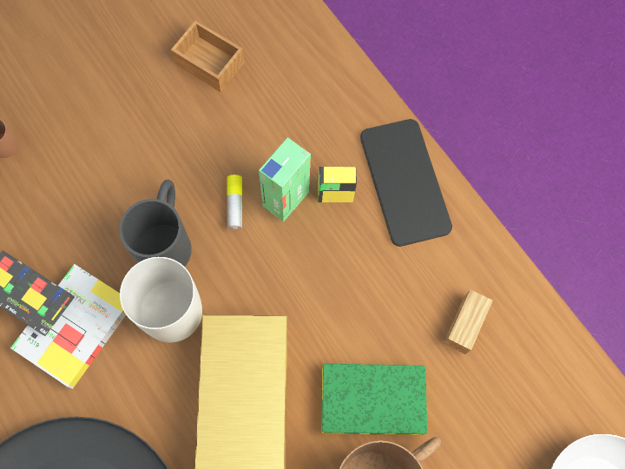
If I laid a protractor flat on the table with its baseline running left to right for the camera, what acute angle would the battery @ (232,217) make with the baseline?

88 degrees

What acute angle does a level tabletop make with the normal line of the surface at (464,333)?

90 degrees

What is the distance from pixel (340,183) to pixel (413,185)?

109 mm

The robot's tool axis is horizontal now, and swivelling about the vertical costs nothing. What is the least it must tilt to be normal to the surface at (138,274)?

1 degree

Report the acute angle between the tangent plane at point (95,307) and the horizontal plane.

0 degrees

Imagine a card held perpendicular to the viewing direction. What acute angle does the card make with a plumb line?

72 degrees

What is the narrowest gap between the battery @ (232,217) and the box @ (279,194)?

25 mm

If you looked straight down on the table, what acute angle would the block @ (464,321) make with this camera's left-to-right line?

63 degrees

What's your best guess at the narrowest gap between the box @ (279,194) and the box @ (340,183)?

11 mm

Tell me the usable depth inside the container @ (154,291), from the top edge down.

89 mm

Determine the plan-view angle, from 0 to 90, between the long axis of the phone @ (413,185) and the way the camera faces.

18 degrees

